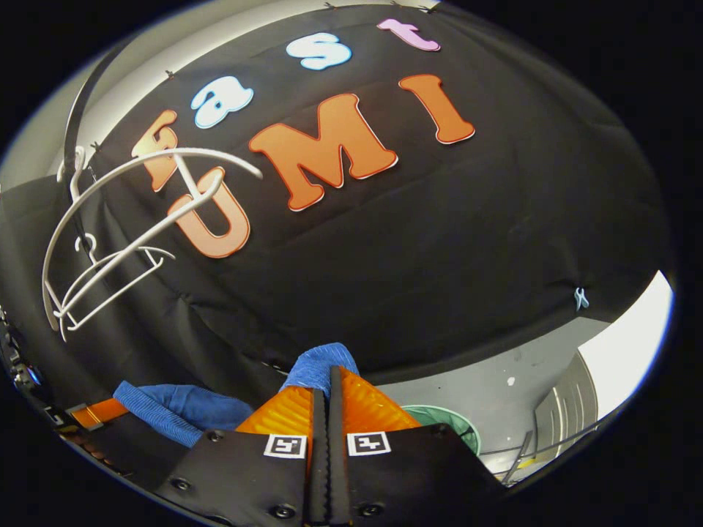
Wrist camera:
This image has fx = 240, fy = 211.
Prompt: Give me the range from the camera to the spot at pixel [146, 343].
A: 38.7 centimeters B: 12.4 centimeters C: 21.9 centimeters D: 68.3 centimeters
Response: D

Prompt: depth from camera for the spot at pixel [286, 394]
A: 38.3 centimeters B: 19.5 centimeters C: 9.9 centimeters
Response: C

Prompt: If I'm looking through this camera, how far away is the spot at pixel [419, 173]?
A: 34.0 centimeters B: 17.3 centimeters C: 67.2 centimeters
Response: C

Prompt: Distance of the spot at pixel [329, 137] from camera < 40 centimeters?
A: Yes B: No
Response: B

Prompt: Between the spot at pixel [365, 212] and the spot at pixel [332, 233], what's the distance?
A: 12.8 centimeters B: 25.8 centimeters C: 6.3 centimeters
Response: A

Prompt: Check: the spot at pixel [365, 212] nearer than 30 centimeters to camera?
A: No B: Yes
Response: A

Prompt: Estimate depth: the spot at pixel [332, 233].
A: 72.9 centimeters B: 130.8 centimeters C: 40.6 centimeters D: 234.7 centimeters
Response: A

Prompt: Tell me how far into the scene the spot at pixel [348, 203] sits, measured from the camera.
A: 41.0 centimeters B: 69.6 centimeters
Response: B

